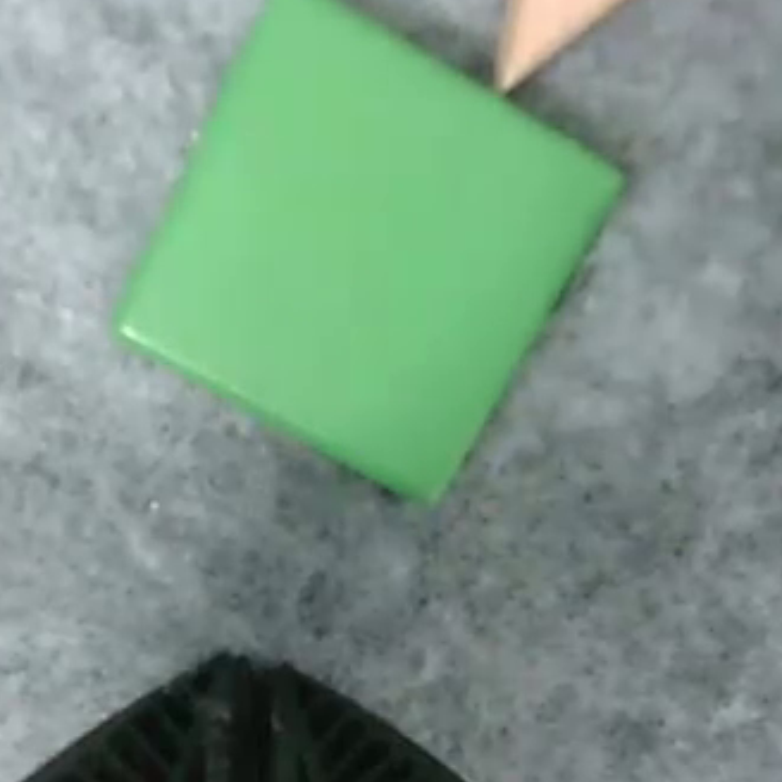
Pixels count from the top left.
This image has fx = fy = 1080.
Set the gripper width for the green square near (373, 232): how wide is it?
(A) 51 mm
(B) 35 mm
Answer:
(B) 35 mm
